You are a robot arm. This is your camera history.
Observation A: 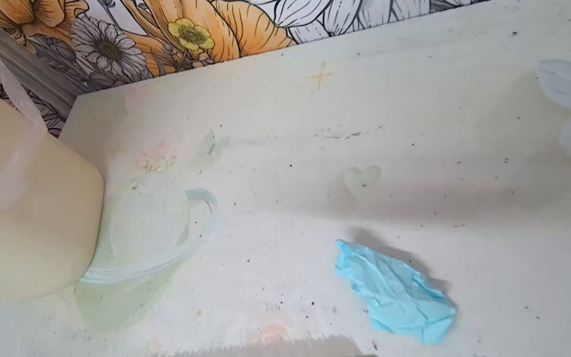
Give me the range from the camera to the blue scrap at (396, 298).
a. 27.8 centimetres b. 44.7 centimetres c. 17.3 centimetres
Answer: a
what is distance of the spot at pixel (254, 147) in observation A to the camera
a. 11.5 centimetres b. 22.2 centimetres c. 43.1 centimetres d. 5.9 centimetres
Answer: c
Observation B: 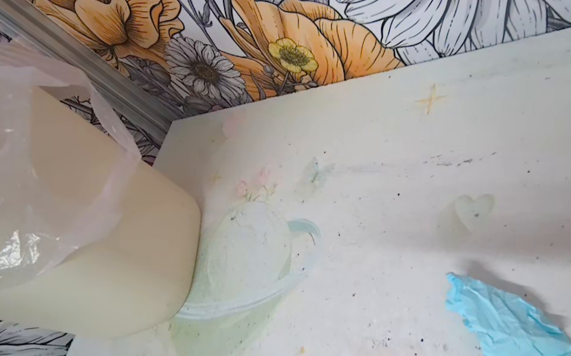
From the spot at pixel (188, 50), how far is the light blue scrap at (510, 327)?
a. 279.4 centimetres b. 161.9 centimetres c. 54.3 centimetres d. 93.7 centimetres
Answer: c
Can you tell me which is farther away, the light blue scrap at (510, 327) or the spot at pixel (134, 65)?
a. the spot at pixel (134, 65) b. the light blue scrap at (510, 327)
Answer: a
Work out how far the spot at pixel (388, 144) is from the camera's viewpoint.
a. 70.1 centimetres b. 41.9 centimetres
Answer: b
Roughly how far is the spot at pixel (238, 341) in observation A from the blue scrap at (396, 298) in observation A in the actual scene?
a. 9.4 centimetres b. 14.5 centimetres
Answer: b
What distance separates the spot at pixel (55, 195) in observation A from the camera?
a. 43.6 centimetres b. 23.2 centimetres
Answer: a
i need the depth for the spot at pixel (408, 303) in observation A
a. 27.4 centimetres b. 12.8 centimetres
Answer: a
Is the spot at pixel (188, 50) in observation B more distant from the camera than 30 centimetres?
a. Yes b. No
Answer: a
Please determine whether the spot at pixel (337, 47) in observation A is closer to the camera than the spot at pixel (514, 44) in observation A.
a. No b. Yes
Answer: a
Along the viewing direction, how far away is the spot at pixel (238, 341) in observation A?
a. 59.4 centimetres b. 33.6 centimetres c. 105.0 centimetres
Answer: b
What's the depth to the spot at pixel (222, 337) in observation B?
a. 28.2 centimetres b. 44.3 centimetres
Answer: b
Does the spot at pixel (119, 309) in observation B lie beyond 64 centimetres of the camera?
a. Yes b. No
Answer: b
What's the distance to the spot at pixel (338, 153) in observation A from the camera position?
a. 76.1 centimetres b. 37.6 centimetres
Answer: b
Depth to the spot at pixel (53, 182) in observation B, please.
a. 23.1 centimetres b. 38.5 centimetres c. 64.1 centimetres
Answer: b
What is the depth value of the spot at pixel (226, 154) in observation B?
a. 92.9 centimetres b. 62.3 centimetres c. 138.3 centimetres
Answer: b
